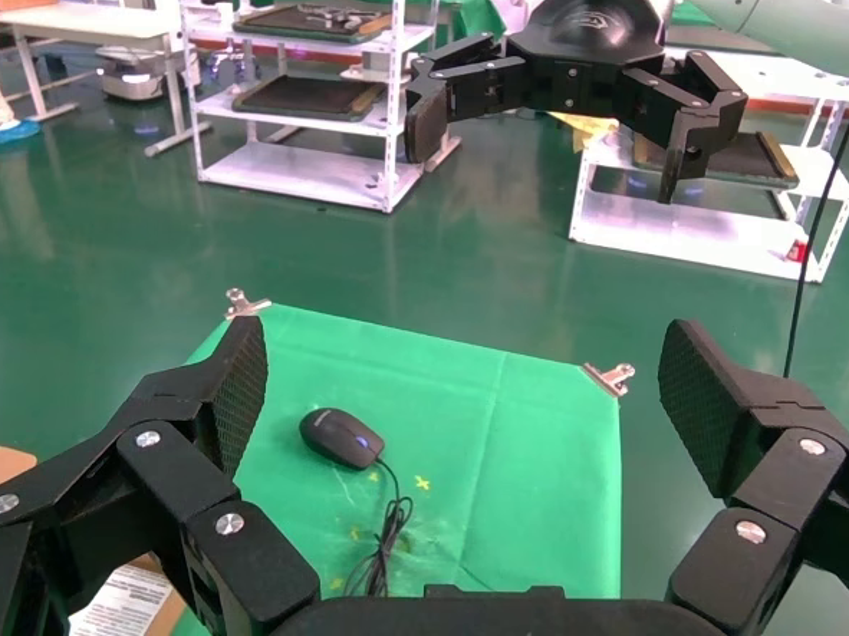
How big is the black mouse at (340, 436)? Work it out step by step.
True size ~ 9.6 cm
Edges: (305, 417), (376, 457)
Size in pixels = sqrt((376 - 305)**2 + (457 - 417)**2) = 81 px
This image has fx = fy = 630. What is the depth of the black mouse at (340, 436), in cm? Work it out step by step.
Depth = focal length * true size / size in pixels = 630 * 9.6 / 81 = 74.7 cm
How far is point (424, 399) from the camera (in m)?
0.817
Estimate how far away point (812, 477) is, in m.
0.096
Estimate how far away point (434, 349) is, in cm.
90.4
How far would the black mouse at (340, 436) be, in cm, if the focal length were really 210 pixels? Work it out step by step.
Depth = focal length * true size / size in pixels = 210 * 9.6 / 81 = 24.9 cm
